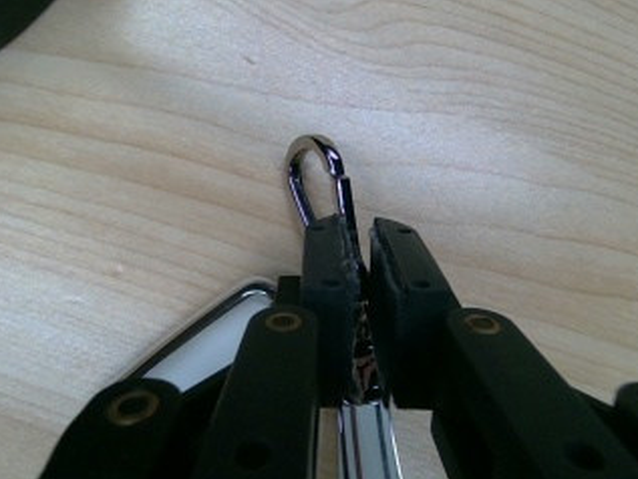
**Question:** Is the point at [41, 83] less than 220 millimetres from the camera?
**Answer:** Yes.

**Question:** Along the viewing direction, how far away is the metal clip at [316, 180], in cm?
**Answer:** 12.5

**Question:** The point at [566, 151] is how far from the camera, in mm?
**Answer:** 135

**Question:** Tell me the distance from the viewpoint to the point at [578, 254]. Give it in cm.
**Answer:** 13.5

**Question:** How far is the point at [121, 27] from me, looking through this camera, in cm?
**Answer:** 11.9

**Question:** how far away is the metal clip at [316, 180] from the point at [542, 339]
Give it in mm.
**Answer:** 84

